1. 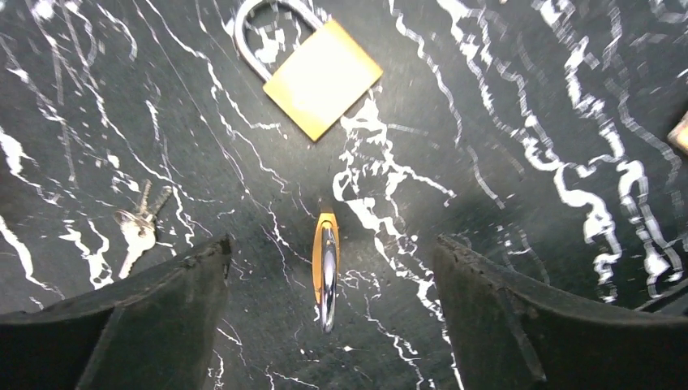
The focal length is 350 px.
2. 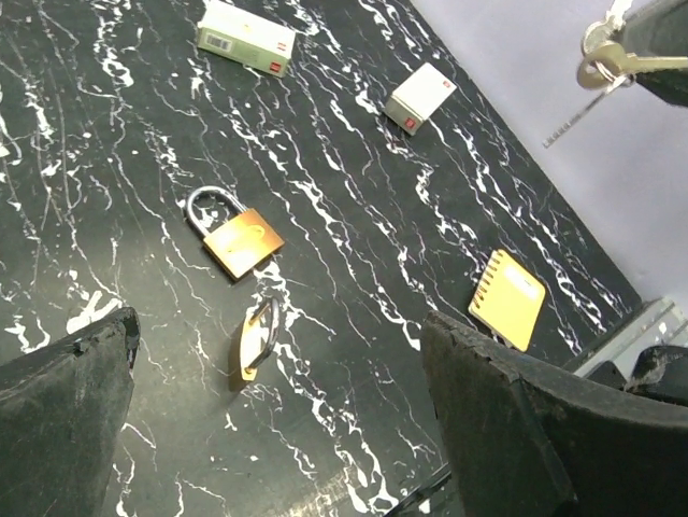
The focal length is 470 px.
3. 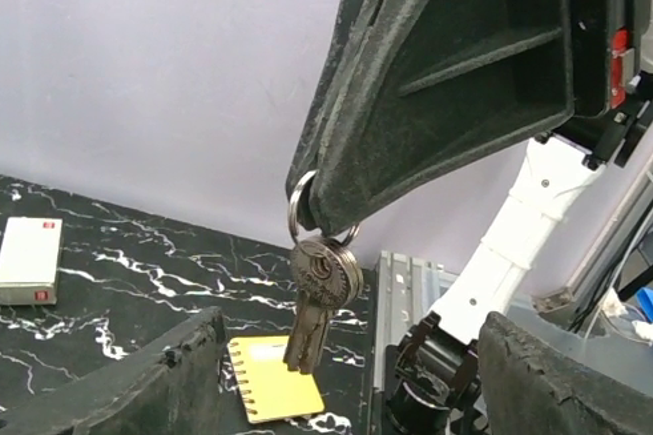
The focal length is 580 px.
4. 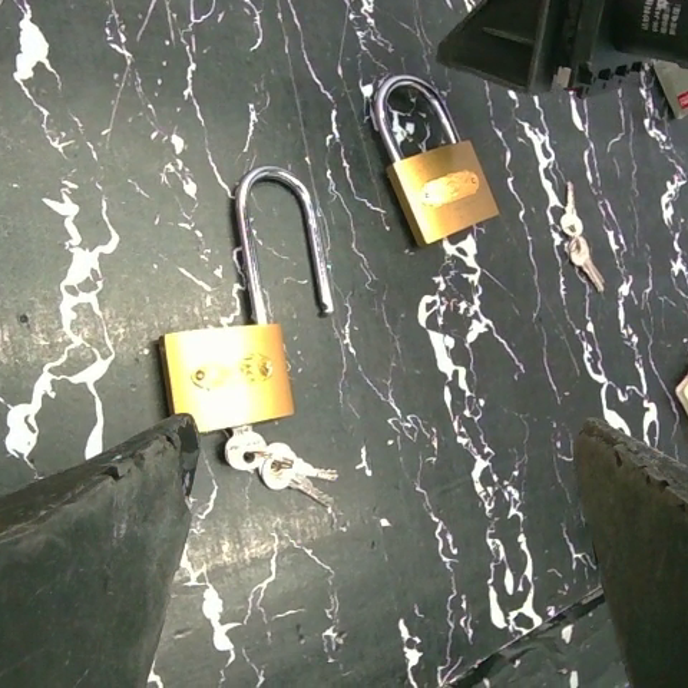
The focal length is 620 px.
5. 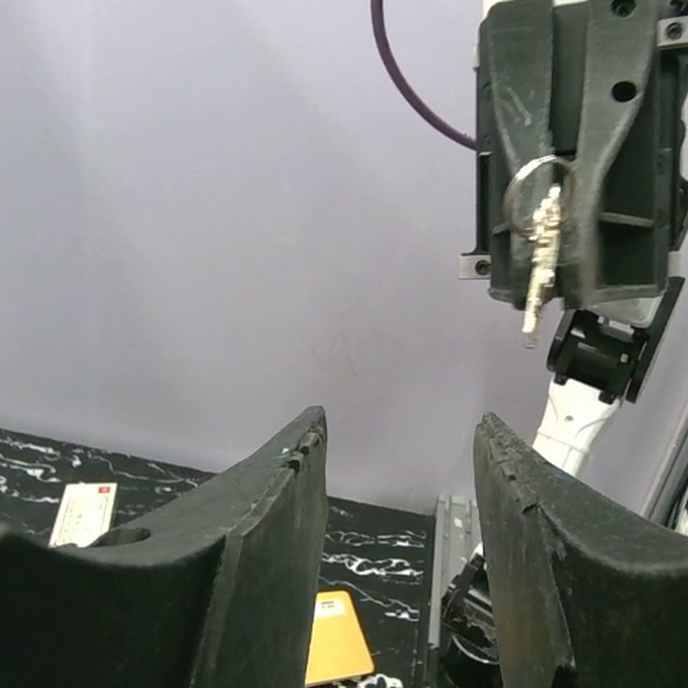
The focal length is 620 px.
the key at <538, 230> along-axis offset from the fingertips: 34 mm.
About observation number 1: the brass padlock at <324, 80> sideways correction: 7 mm to the left.
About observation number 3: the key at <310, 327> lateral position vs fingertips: 10 mm to the left.
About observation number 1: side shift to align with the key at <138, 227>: 140 mm to the left.
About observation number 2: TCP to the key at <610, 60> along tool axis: 106 mm.
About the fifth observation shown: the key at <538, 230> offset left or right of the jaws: 33 mm to the right.
